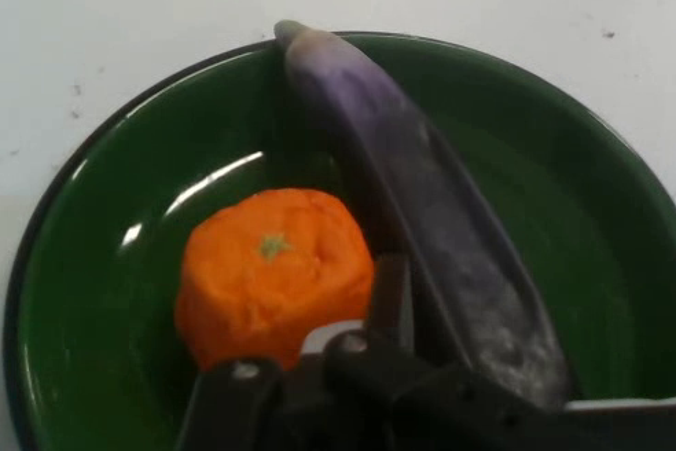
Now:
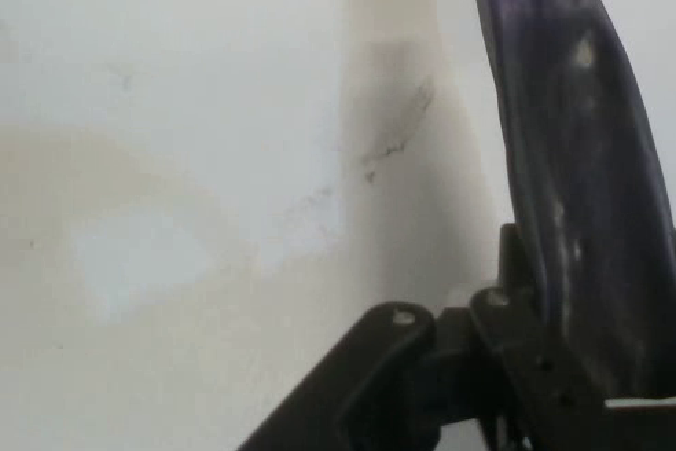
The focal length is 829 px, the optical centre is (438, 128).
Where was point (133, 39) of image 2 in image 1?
out of view
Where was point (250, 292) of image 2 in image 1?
out of view
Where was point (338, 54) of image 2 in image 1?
out of view
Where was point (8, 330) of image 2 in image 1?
out of view
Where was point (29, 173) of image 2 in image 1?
out of view
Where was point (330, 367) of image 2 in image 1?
on the gripper
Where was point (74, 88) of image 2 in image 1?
out of view
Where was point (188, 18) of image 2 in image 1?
out of view
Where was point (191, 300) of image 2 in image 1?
out of view
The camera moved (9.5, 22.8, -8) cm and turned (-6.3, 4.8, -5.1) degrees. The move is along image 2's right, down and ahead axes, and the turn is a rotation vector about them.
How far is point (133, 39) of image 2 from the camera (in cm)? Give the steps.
Same point in image 1: out of view, so can't triangulate
Estimated depth ≈ 27.1 cm
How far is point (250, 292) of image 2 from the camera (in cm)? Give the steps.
Same point in image 1: out of view, so can't triangulate
Estimated depth ≈ 23.2 cm
